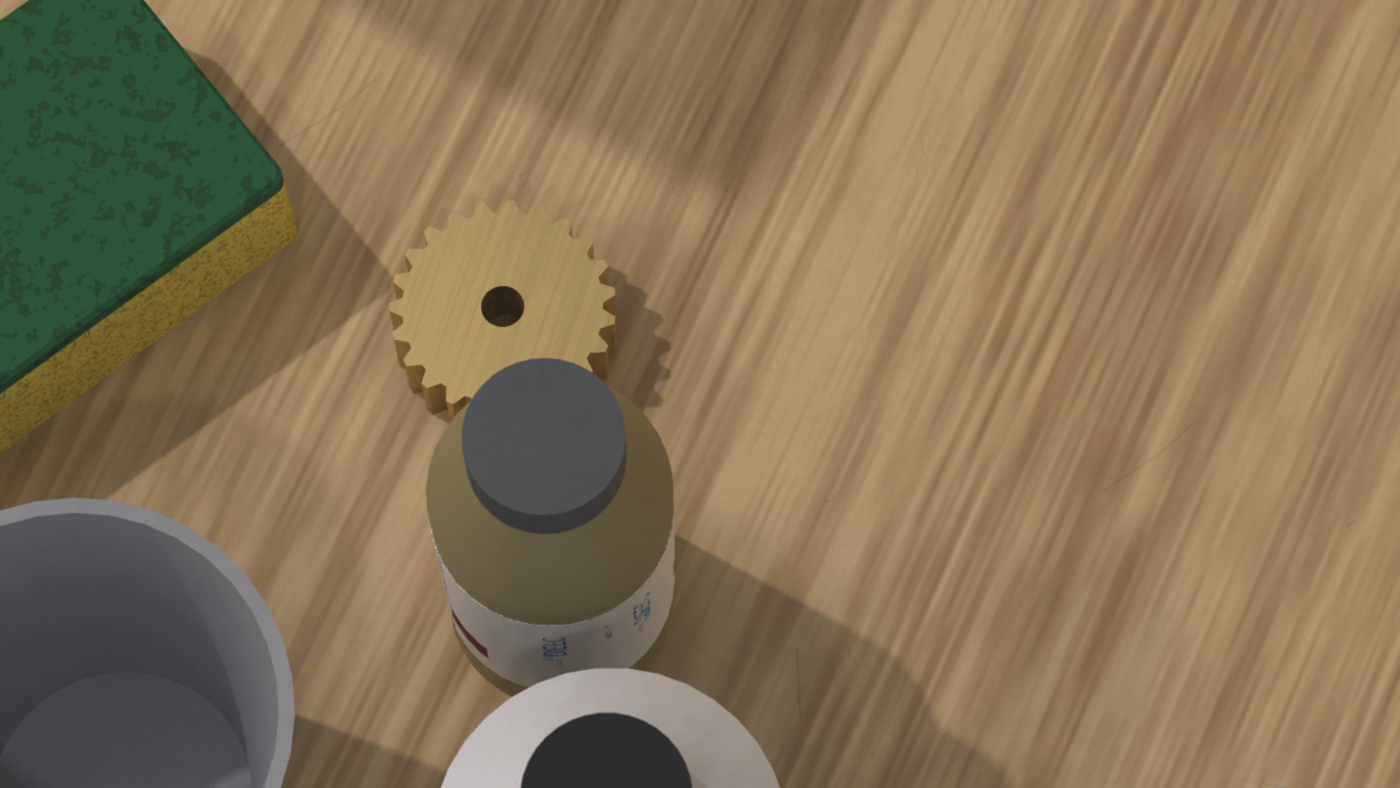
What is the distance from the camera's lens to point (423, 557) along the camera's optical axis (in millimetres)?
832

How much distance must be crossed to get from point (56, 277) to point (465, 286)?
3.36 inches

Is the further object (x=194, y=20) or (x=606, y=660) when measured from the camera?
(x=194, y=20)

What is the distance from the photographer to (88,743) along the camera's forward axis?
81.5cm

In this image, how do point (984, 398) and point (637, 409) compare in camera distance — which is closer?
point (637, 409)

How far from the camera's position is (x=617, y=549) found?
738mm

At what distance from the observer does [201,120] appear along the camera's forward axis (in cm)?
82.1

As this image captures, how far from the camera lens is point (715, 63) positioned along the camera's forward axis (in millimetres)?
866

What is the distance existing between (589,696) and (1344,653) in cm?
19.0

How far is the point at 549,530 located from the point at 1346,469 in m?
0.202

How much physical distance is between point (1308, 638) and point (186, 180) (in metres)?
0.254

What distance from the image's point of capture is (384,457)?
838 millimetres

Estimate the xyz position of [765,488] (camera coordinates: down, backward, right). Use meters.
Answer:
(0.020, -0.837, 0.014)

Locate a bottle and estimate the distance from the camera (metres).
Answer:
[553, 526], 0.721 metres

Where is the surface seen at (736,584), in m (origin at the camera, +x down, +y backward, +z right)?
(0.040, -0.830, 0.008)

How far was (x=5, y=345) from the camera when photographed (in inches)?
31.74

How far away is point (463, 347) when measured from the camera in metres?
0.826
